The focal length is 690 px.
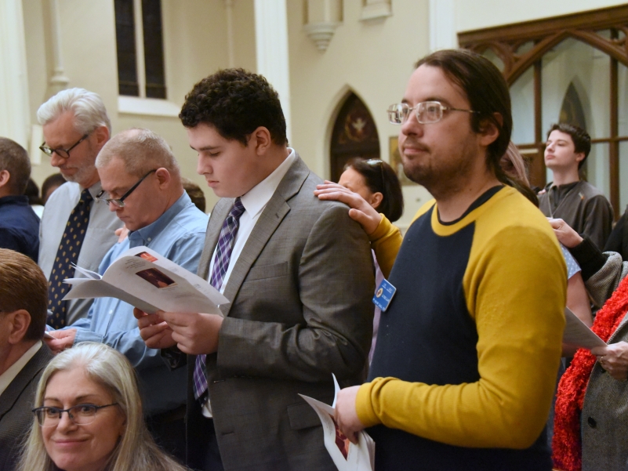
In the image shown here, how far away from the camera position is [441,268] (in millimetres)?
1356

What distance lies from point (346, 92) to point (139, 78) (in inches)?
132

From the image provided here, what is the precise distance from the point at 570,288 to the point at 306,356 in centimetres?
128

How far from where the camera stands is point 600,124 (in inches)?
344

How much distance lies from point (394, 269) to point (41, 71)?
8941 mm

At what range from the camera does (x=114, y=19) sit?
10792mm

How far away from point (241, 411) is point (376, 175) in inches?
62.2

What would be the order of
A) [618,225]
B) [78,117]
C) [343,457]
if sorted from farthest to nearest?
[618,225] > [78,117] > [343,457]

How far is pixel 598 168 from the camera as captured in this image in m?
8.75

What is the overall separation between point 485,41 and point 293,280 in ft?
27.8

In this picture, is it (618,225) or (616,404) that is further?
(618,225)

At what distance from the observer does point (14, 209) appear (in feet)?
10.9

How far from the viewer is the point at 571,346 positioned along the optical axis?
182 cm

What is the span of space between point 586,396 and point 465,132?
4.29 feet

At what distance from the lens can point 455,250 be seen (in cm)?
134

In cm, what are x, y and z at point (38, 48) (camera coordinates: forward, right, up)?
(924, -366, 248)

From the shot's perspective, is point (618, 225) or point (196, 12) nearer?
point (618, 225)

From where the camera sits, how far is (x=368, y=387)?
55.6 inches

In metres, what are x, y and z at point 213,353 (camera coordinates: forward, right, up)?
(1.90, -0.27, -0.32)

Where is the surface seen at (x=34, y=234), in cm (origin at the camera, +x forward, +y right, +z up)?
(328, -132, 0)

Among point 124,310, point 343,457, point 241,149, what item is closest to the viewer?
point 343,457

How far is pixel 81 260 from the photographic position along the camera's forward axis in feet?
9.55
